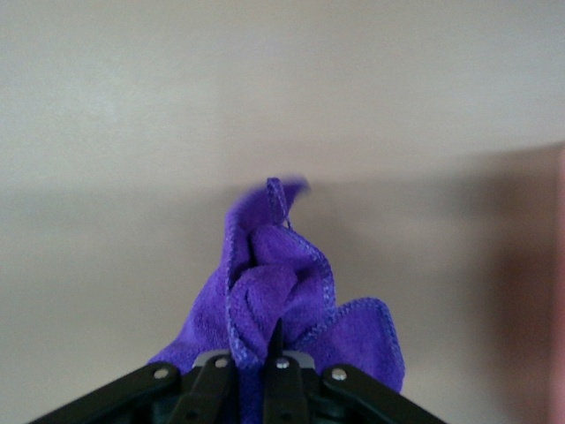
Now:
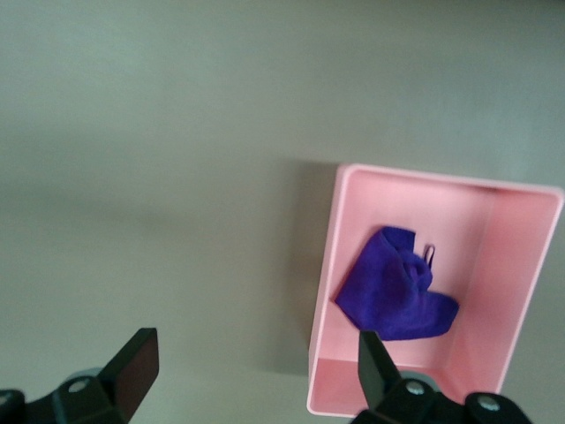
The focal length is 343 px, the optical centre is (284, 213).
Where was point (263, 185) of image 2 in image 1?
[435, 216]
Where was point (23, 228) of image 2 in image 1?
[44, 372]
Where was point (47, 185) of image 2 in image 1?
[66, 296]
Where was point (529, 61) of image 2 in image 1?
out of view
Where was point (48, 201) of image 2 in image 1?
[73, 323]
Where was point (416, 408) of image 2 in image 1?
on the gripper
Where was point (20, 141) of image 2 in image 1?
[11, 235]
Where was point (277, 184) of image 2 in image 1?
[462, 208]
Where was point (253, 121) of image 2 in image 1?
[400, 103]
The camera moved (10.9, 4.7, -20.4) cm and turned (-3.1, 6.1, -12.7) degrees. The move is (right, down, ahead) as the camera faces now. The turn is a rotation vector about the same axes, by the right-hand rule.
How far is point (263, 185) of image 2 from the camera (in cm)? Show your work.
Same point in image 1: (435, 216)
Lens distortion: small
Corrected for the turn = (435, 216) rotated by (3.1, -6.1, 12.7) degrees = (391, 226)
Disparity in x = 391 − 263 = 128 px
Pixels from centre = 391 − 284 = 107 px
Depth = (focal length × move right − pixels from centre × move ahead) ÷ disparity = (343 × 10.9 − 107 × (-20.4)) ÷ 128 = (3738.7 − (-2182.8)) ÷ 128 = 5921.5 ÷ 128 = 46.3 cm
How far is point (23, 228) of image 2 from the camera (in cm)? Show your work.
Same point in image 1: (44, 372)
Lens distortion: small
Corrected for the turn = (44, 372) rotated by (3.1, -6.1, 12.7) degrees = (-39, 299)
Disparity in y = 299 − 228 = 71 px
Pixels from centre = 299 − 213 = 86 px
Depth = (focal length × move down − pixels from centre × move ahead) ÷ disparity = (343 × 4.7 − 86 × (-20.4)) ÷ 71 = (1612.1 − (-1754.4)) ÷ 71 = 3366.5 ÷ 71 = 47.4 cm
